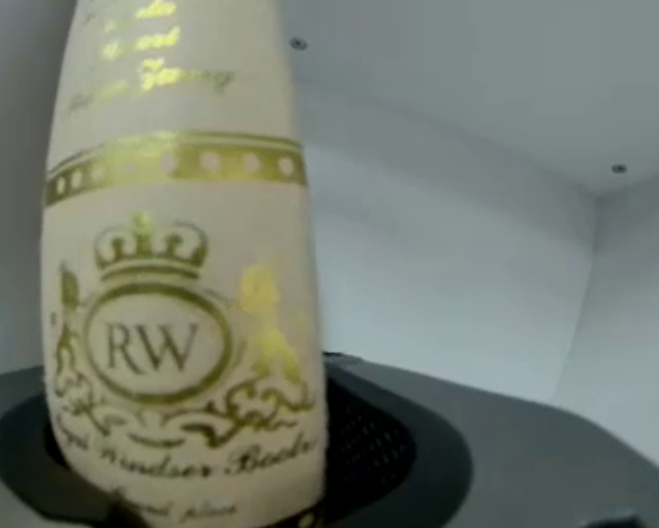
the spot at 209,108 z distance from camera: 0.051 metres
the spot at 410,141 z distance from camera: 0.270 metres
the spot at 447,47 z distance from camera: 0.183 metres
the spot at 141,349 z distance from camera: 0.047 metres
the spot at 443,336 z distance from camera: 0.273 metres
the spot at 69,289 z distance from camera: 0.044 metres
